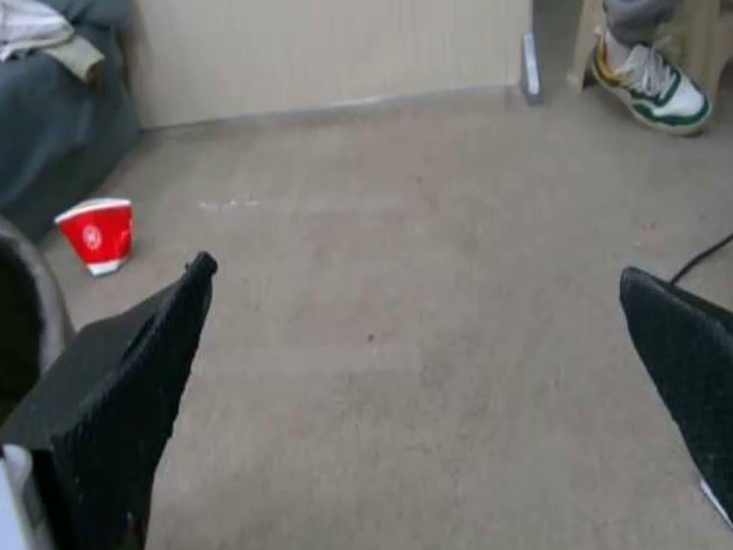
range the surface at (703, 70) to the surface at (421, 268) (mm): 726
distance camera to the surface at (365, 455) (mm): 610
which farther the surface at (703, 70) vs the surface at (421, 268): surface at (703, 70)
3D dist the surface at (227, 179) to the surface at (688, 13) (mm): 1076
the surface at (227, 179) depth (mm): 1214
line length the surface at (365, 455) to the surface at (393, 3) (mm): 973
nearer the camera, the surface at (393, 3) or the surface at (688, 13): surface at (688, 13)
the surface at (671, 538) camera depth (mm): 475
